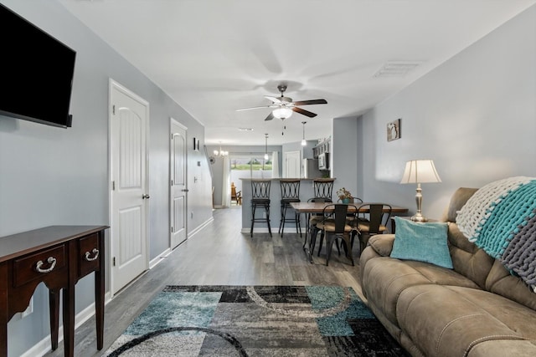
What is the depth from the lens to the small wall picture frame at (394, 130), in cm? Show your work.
Opposite edges: (394, 120), (394, 140)
True size across the line of sight ≈ 32.1 cm
Apparent size = 140 - 120 = 20 px
Focal length ≈ 260 px
Distance from the camera = focal length · true size / apparent size = 260 · 32.1 / 20 = 417.3 cm
